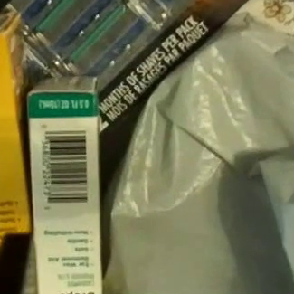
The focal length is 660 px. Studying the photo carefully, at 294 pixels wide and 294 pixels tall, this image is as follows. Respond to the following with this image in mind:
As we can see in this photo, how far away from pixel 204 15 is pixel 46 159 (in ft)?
0.308

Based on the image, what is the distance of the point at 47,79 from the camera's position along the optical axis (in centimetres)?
28.4

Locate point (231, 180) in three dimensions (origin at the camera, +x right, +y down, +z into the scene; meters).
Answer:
(0.036, 0.015, 0.289)

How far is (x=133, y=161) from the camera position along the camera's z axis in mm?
286

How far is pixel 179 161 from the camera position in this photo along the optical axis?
285mm

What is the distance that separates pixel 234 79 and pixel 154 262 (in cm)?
8.4

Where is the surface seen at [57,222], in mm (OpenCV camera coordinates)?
(-35, 30, 255)

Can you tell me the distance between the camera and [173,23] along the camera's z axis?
0.285 metres

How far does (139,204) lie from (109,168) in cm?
2.3

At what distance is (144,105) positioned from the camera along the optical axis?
0.958 ft

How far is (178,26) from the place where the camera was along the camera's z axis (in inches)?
11.24

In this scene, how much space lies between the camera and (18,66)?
25.1cm

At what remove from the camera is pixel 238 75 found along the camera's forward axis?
27.9 centimetres

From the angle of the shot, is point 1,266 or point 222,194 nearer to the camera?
point 1,266

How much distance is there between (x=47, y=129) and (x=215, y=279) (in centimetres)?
9.6
